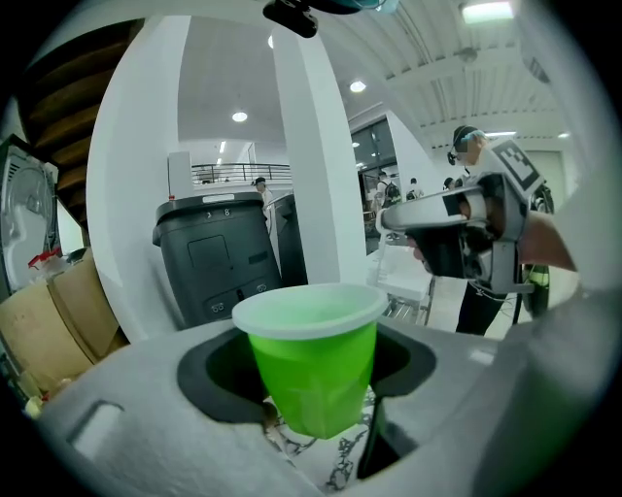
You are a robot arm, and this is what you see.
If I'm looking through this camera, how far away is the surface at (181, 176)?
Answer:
1179 mm.
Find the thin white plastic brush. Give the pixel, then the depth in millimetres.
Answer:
I can't find the thin white plastic brush in this picture.
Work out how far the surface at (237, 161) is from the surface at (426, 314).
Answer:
6101 mm.
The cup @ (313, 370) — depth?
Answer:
59 mm.
